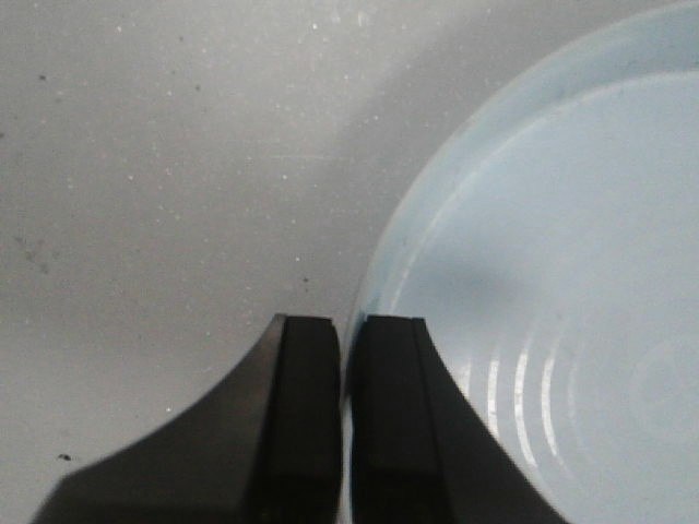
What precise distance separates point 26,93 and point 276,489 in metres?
0.109

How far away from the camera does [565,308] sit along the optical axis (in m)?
0.135

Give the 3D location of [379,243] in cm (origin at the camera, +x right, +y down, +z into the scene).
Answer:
(0.7, 0.2, 13.3)

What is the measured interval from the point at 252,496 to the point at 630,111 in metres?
0.121

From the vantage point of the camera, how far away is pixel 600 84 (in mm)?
130

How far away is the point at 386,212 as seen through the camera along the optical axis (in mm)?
132

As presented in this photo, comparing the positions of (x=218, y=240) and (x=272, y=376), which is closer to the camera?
(x=272, y=376)

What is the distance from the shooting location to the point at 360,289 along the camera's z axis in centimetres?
13.3

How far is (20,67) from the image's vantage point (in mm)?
125

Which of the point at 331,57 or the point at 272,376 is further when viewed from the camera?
the point at 331,57

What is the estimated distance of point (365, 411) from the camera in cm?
8.4

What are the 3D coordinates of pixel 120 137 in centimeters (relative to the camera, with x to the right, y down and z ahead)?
(-5.5, -2.4, 12.8)

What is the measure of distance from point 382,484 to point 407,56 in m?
0.096

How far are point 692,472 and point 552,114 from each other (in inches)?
3.96

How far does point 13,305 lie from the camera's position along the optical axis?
0.427ft

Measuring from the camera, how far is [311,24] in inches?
5.04

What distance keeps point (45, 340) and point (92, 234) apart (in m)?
0.029

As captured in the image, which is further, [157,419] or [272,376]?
[157,419]

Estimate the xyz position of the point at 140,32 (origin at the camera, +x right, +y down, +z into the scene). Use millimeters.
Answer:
(-49, -48, 126)

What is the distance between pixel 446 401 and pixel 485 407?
2.17 inches

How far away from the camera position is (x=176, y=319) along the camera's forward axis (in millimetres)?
132
